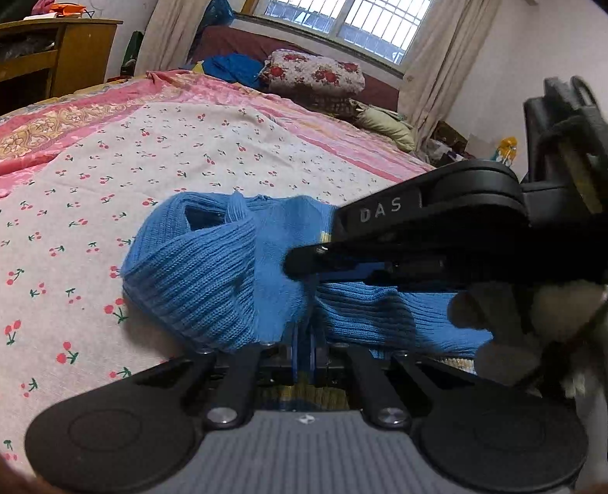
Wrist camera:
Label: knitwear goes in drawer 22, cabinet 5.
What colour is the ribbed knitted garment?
Blue
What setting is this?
It is a bedroom, with a bed near a window.
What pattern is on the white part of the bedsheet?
Small red cherries
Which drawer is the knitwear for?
Drawer 22
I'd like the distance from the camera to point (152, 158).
~1 ft
